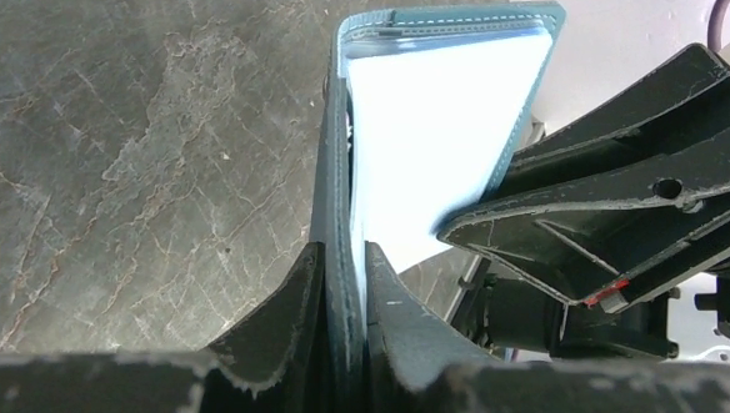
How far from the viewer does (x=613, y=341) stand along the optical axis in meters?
0.411

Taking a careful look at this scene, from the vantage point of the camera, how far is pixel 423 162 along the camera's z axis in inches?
6.43

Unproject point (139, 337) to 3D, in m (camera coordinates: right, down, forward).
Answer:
(-0.088, 0.051, 0.210)

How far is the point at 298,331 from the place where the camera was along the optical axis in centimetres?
8.6

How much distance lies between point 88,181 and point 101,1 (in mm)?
67

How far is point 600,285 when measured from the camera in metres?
0.223

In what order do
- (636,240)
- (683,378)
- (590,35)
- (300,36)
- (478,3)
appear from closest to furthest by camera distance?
(683,378)
(636,240)
(300,36)
(478,3)
(590,35)

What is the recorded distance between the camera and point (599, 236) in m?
0.221

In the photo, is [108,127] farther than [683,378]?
Yes

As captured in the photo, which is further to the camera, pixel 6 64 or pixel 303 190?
pixel 303 190

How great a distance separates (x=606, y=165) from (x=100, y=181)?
0.193m

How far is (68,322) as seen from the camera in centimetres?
18.6

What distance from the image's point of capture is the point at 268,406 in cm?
4.5

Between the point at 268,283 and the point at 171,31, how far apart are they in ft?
0.417

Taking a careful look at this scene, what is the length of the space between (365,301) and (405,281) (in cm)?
29.6

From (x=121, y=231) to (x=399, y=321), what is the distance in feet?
0.489

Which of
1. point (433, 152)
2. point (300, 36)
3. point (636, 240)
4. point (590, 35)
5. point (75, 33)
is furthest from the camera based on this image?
point (590, 35)

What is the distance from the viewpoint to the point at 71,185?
185 mm

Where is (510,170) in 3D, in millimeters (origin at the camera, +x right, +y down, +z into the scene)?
(55, -14, 205)

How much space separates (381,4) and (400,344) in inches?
12.80

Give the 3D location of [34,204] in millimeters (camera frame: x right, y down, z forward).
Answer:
(-110, -1, 175)

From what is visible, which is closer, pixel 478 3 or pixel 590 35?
pixel 478 3

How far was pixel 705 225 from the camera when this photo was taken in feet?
0.662
